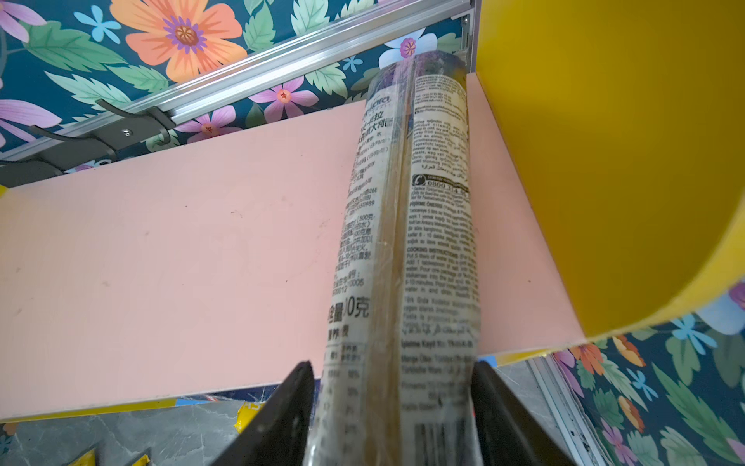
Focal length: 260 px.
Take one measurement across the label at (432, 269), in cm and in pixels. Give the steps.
Real span ≈ 3.2 cm
Opposite edges: (405, 269), (476, 271)
Apparent span = sqrt((476 - 405)^2 + (271 - 269)^2) = 71 px
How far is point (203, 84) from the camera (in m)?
0.32
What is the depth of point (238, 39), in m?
0.31
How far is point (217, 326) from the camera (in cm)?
15.8
